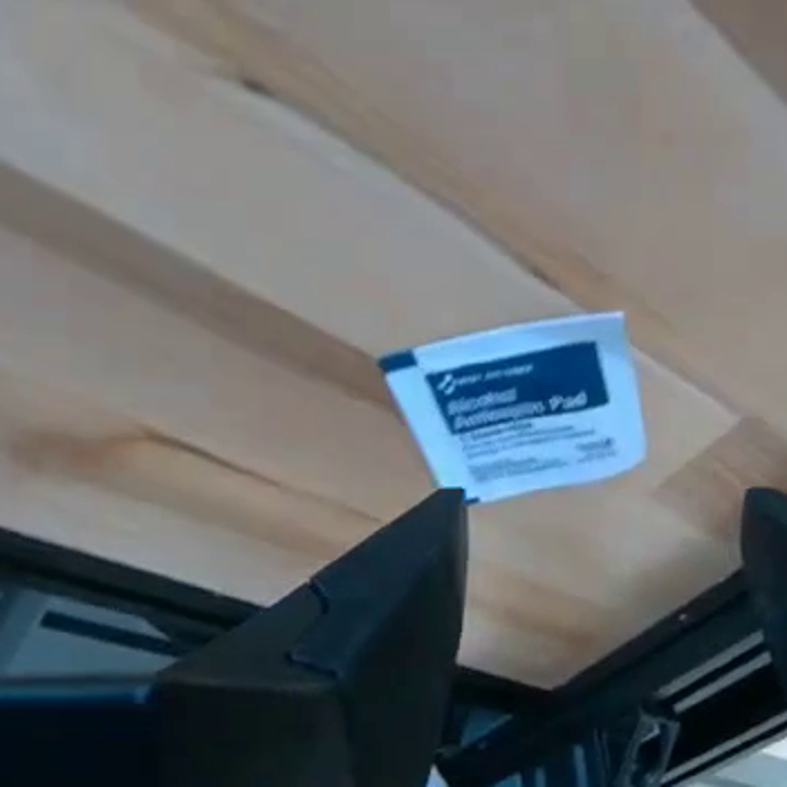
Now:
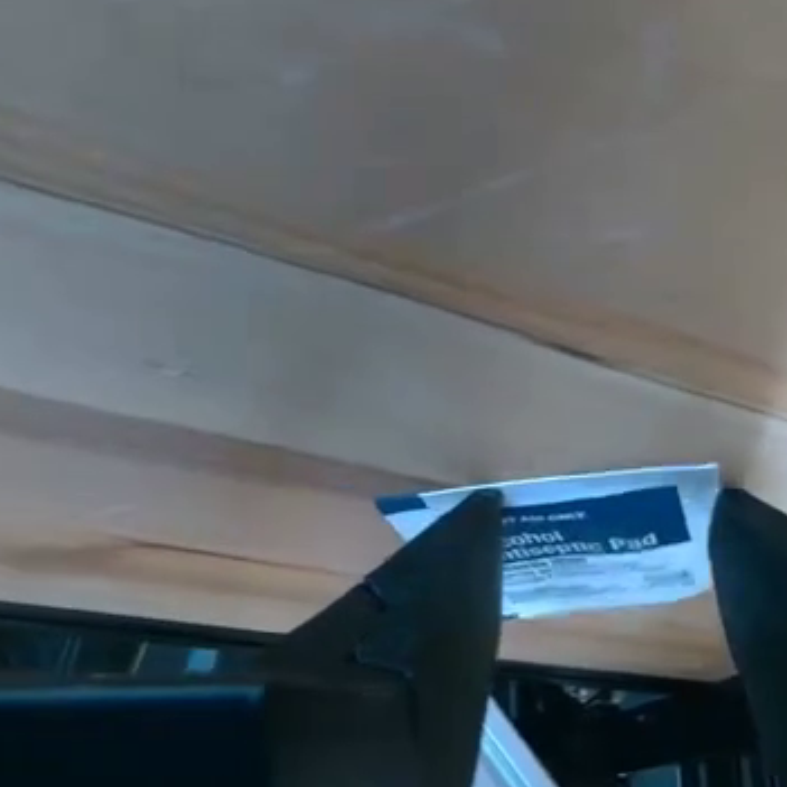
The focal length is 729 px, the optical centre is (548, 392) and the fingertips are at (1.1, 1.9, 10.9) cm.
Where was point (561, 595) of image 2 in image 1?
[514, 472]
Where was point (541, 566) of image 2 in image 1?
[499, 433]
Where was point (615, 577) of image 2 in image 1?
[555, 447]
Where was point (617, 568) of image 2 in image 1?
[557, 434]
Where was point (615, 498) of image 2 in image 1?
[553, 351]
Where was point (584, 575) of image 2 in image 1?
[531, 444]
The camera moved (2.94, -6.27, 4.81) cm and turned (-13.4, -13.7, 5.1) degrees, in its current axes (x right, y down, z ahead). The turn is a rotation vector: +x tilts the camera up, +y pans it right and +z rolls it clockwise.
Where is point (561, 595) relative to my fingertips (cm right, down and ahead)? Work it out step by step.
In image 1: (514, 472)
Lens distortion: small
With the camera's turn undone = (514, 472) rotated by (13.4, 13.7, -5.1) degrees = (690, 295)
Disparity in y = 295 - 595 = -300 px
Pixels from centre = 295 - 392 = -97 px
Depth = (focal length * move down - pixels from centre * move ahead) / disparity = (729 * (-6.27) - (-97) * 4.81) / (-300) = (-4570.83 - (-466.57)) / (-300) = -4104.26 / (-300) = 13.7 cm
Right of the camera = (x - centre x) * depth / focal length = (561 - 548) * 13.7 / 729 = 0.2 cm
Down from the camera = (y - centre y) * depth / focal length = (595 - 392) * 13.7 / 729 = 3.8 cm
From the fingertips = (right, down, depth) - fingertips = (0.2, 3.8, 13.7) - (1.1, 1.9, 10.9) = (-0.9, 1.9, 2.8) cm
Is that point where the fingertips would close? no
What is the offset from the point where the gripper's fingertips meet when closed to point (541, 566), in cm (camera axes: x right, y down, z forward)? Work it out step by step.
In image 1: (499, 433)
Lens distortion: small
With the camera's turn undone = (499, 433) rotated by (13.4, 13.7, -5.1) degrees = (672, 256)
Disparity in y = 256 - 566 = -310 px
Pixels from centre = 256 - 392 = -136 px
Depth = (focal length * move down - pixels from centre * move ahead) / disparity = (729 * (-6.27) - (-136) * 4.81) / (-310) = (-4570.83 - (-654.16)) / (-310) = -3916.67 / (-310) = 12.6 cm
Right of the camera = (x - centre x) * depth / focal length = (541 - 548) * 12.6 / 729 = -0.1 cm
Down from the camera = (y - centre y) * depth / focal length = (566 - 392) * 12.6 / 729 = 3.0 cm
From the fingertips = (right, down, depth) - fingertips = (-0.1, 3.0, 12.6) - (1.1, 1.9, 10.9) = (-1.2, 1.1, 1.7) cm
Is that point where the fingertips would close? maybe
